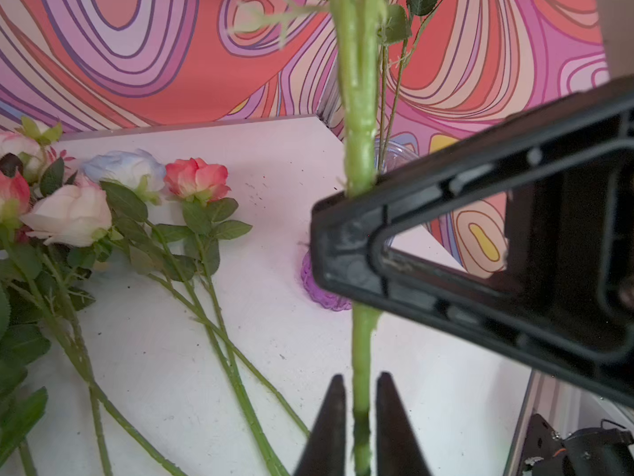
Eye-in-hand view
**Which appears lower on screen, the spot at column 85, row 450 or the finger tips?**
the spot at column 85, row 450

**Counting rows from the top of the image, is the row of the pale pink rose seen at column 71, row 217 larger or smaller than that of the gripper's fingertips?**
smaller

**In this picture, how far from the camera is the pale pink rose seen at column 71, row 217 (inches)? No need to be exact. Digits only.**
11

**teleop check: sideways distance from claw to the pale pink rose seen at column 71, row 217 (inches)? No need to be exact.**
left by 10

